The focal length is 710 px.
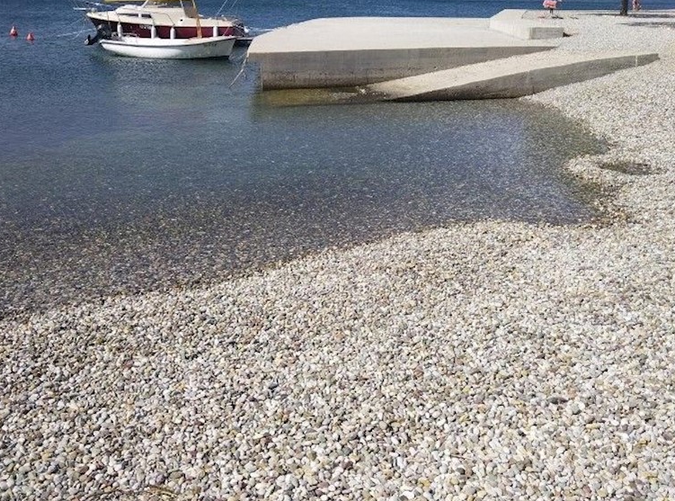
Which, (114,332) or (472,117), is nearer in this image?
(114,332)

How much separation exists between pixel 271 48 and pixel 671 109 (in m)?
15.0

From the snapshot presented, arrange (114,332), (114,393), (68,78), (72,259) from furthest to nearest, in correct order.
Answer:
(68,78), (72,259), (114,332), (114,393)

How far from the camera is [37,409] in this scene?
7306mm

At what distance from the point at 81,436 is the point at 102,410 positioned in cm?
44

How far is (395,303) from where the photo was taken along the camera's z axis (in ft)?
31.4

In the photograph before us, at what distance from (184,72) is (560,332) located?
29.6m

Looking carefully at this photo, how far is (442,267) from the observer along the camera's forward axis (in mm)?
10822

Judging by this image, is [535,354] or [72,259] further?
[72,259]

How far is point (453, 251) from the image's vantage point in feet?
37.7

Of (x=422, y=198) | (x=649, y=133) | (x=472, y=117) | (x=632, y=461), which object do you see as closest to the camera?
(x=632, y=461)

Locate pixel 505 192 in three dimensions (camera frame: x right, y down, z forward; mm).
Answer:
(3598, -1250, 15274)

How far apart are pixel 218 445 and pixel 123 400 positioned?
1389 millimetres

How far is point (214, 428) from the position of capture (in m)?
6.88

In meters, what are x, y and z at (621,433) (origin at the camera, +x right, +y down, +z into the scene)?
(2.59, 1.67, 6.49)

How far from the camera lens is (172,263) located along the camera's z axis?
1178 centimetres

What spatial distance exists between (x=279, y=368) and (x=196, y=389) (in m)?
0.93

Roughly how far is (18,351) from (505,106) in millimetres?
19510

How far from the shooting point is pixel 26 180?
16.9 m

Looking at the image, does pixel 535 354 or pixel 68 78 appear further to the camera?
pixel 68 78

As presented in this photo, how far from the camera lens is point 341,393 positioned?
7383 mm

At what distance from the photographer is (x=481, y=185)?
15794 millimetres

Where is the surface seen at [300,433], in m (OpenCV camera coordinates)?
(-0.35, 1.73, 6.73)
